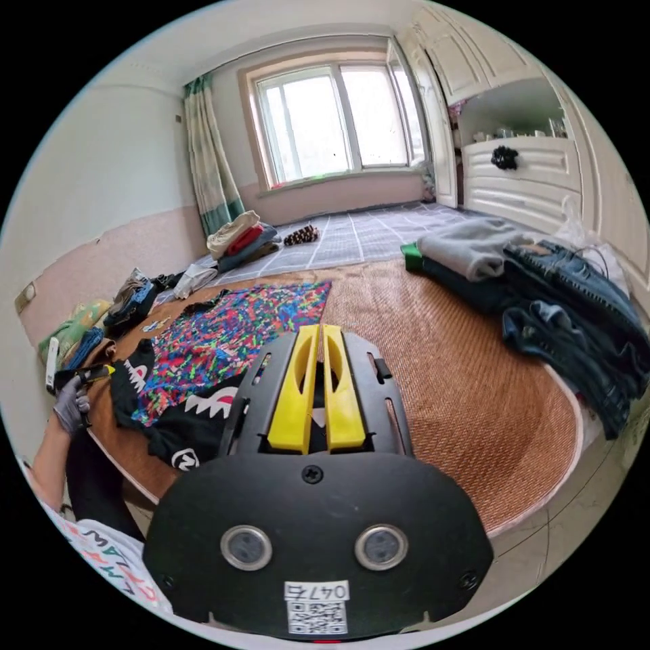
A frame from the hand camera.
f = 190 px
Given the point at (382, 173) and the point at (229, 305), return the one closer to the camera.
Answer: the point at (229, 305)
Along the viewing direction, how far away is the point at (393, 181)?
Answer: 194.3 cm
What's the camera's distance to the point at (370, 203)?
Answer: 214.5 cm
How much distance separates the camera from the point at (218, 321)?
Answer: 56.2 cm
How far from the camera would you say the point at (372, 300) is?
Answer: 50.9 cm
The point at (249, 311) is less than 23 cm from camera, true?
Answer: no
